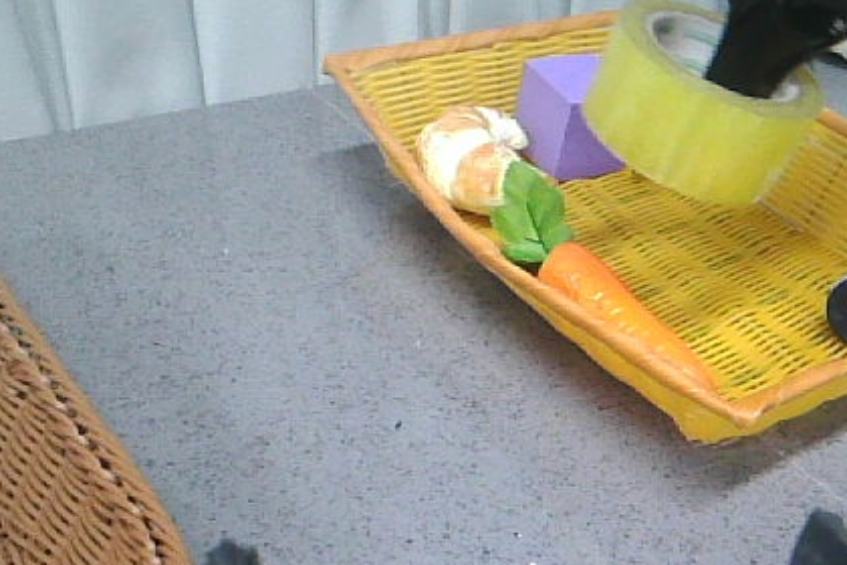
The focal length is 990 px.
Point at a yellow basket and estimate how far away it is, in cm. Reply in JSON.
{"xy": [741, 279], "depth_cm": 61.8}
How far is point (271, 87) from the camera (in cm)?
77.2
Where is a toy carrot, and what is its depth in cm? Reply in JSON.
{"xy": [529, 222], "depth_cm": 57.1}
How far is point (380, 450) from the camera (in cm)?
47.8
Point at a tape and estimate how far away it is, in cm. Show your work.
Position in the image: (700, 138)
Edges: (605, 49), (788, 159)
Span in pixels = √((788 − 605)² + (159 − 49)²) = 214 px
True span ≈ 10.2 cm
Depth = focal length × true span / span in pixels = 990 × 10.2 / 214 = 47.2 cm
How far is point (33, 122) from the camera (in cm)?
67.7
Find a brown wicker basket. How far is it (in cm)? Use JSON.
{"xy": [41, 535], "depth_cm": 38.2}
